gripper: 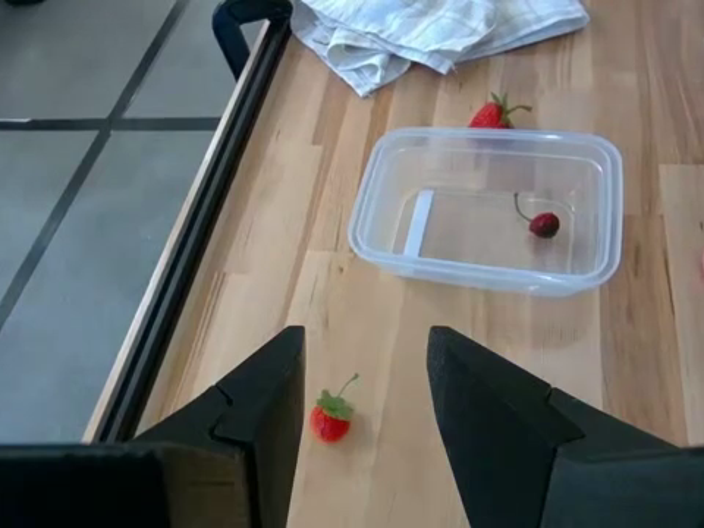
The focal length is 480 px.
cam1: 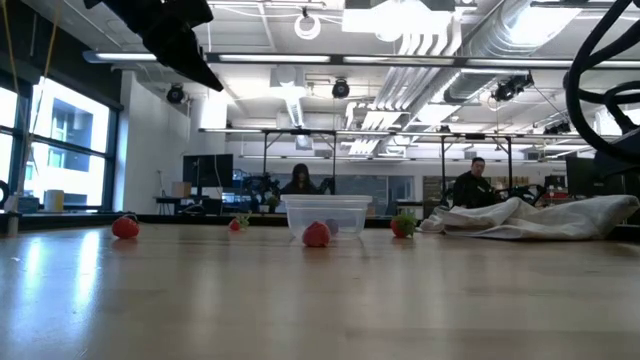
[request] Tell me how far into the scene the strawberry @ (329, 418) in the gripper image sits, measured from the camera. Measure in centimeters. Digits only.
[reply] 31.4
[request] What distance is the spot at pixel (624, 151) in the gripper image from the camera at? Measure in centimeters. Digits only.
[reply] 38.5
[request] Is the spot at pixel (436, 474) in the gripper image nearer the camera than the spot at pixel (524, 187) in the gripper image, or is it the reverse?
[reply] spot at pixel (436, 474) in the gripper image
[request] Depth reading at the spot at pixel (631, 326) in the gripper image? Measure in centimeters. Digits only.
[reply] 31.7
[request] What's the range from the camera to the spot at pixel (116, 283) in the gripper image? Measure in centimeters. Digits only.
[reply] 155.2
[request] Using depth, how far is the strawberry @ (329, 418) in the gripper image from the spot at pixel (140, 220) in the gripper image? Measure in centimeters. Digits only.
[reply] 157.7
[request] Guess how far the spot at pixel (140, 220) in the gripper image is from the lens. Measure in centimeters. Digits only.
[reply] 167.7
